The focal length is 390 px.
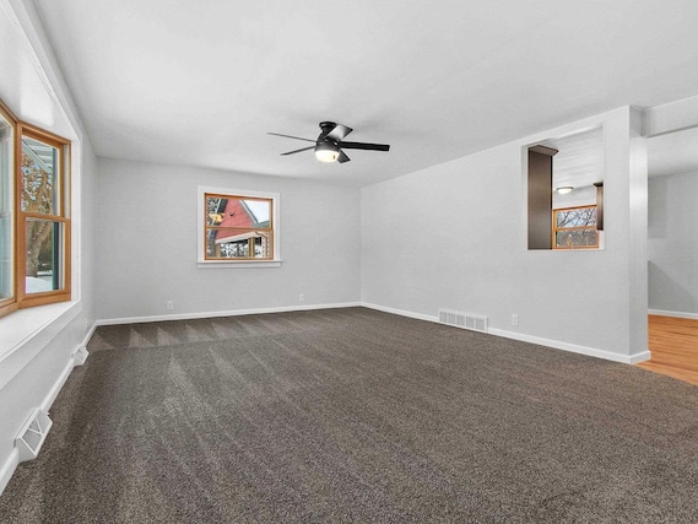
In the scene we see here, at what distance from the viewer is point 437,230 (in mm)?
5943

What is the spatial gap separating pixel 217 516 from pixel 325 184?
642 centimetres

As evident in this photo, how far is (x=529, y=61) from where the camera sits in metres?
2.86

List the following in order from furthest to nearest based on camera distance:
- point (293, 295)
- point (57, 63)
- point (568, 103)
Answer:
point (293, 295), point (568, 103), point (57, 63)

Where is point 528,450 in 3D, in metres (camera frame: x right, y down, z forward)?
(0.94, 0.99, 2.05)

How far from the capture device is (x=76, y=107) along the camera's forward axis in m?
3.67

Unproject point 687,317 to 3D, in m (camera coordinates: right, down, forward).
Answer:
(5.59, 0.91, 6.41)

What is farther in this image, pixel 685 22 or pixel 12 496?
pixel 685 22

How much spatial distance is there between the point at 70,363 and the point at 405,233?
192 inches

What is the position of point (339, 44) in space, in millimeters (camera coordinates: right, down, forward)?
(-67, -1472, 2634)

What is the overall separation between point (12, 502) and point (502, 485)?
6.88 ft

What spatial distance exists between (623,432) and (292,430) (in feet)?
6.33

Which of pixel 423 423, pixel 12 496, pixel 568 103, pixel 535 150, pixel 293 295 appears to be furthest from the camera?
pixel 293 295

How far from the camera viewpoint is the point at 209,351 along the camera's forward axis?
4131 millimetres

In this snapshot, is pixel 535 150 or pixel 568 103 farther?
pixel 535 150

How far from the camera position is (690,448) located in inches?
81.9

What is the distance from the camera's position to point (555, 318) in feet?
14.2

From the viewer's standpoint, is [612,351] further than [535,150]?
No

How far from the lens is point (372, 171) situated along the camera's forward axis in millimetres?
6347

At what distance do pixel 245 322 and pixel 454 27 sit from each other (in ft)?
15.6

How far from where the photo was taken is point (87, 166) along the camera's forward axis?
176 inches

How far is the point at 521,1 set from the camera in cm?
222

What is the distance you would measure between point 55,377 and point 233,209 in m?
4.27
